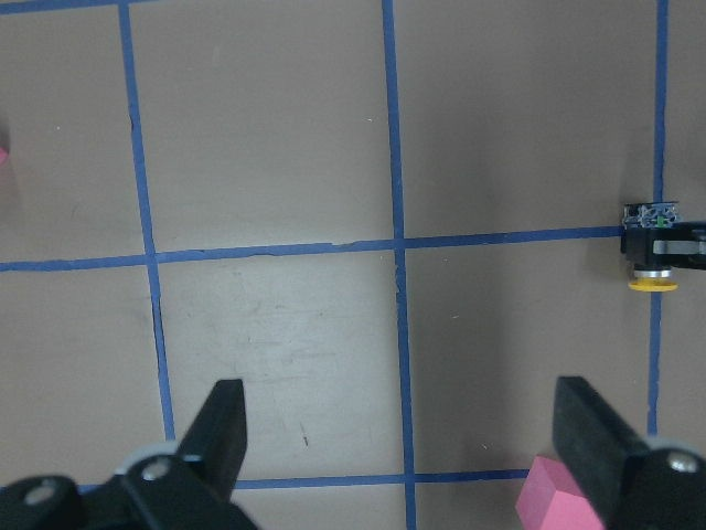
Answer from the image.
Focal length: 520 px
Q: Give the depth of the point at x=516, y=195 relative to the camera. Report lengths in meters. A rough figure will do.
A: 0.48m
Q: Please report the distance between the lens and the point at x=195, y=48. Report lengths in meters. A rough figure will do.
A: 0.47m
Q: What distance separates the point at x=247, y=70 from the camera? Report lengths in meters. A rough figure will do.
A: 0.47m
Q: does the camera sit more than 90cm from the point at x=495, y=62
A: nope
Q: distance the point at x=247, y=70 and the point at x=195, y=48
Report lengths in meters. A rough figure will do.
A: 0.05m
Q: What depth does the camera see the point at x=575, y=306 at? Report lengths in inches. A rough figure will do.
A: 19in
